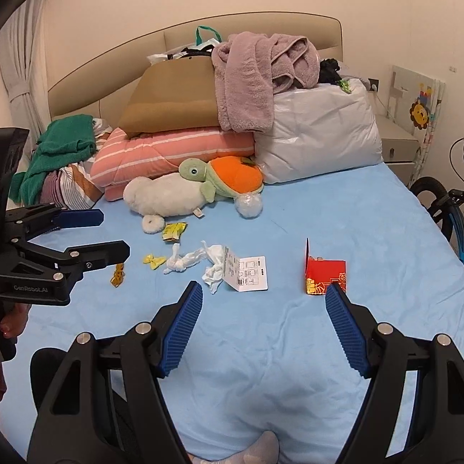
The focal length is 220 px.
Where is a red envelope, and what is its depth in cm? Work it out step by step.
Position in the image: (323, 275)
Opposite edges: (304, 267), (345, 267)
Size in pixels = 345 - 304 = 41 px
Physical size ≈ 9.4 cm
Depth = focal length * physical size / size in pixels = 220 * 9.4 / 41 = 50.4 cm
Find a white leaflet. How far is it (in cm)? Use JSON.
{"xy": [248, 273], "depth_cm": 49.1}
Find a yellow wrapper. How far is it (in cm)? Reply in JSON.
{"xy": [174, 229], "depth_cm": 55.5}
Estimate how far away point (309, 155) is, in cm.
64.4
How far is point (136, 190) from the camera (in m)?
0.594
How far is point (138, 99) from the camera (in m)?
0.571
